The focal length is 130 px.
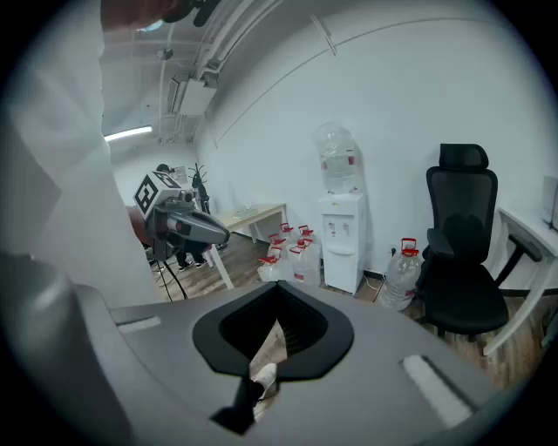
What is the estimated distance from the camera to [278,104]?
47.72 inches

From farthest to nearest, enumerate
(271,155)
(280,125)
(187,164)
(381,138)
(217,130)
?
1. (187,164)
2. (217,130)
3. (271,155)
4. (280,125)
5. (381,138)

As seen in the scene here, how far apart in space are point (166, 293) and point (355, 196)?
2.464 meters

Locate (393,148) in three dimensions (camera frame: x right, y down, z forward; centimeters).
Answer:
(81.1, -49.6, 69.2)

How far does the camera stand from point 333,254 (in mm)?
1013

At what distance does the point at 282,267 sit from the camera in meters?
0.973

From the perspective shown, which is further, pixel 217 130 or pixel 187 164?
pixel 187 164

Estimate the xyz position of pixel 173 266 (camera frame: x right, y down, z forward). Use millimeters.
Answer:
(-2025, 931, 2055)

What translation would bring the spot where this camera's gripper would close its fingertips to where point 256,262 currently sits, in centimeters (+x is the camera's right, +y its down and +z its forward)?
(-30.8, 58.0, 172.1)

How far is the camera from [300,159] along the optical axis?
128.1cm

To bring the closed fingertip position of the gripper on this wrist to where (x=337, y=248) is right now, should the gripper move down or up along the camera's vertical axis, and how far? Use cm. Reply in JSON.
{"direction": "down", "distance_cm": 18.4}

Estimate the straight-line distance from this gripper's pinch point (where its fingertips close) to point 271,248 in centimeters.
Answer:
98.5

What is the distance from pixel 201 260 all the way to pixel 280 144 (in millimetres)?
2147

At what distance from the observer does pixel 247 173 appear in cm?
199.6

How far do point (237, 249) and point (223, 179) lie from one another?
1.504 metres

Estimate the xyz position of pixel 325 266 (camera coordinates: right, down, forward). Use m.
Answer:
(0.423, 0.438, 1.116)

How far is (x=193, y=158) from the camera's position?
3.573 metres

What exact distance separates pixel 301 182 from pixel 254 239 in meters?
1.466

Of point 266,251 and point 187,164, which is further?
point 187,164

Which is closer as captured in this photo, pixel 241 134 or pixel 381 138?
pixel 381 138

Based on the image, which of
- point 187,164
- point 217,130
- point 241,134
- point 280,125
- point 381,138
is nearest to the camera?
point 381,138

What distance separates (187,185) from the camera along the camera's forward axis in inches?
139.56

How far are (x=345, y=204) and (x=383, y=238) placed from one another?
1.714 feet

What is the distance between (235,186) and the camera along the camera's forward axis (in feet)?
7.763

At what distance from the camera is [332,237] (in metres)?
1.001

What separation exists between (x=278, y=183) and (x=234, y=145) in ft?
3.846

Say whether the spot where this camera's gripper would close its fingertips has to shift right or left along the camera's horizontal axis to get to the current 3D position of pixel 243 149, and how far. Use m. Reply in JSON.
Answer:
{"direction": "left", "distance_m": 0.536}
